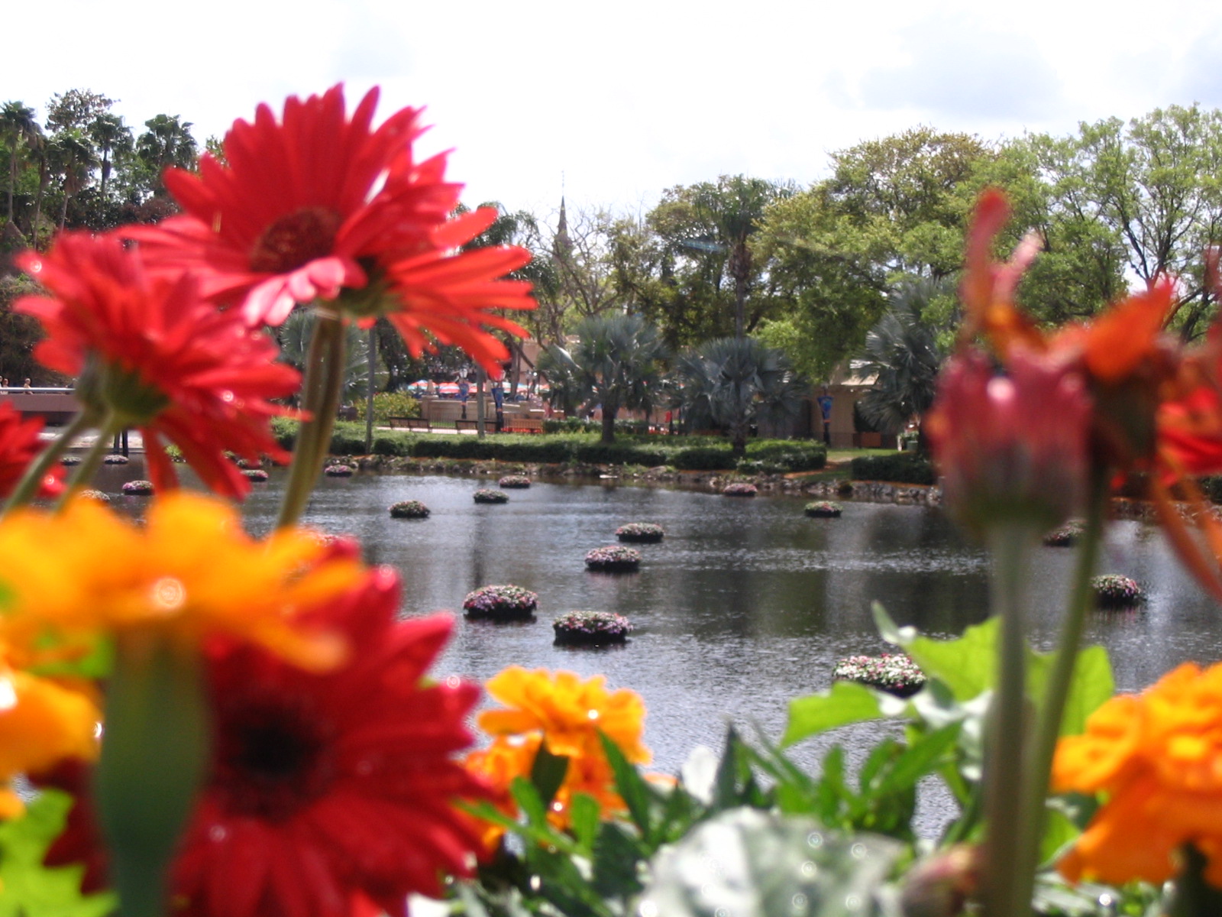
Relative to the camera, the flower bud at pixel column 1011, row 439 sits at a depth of 387 millimeters.
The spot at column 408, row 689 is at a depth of 410 millimeters.
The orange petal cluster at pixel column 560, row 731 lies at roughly 579 millimeters from the camera.
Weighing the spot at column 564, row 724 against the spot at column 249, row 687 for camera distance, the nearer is the spot at column 249, row 687.
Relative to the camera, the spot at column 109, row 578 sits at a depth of 347 millimeters.
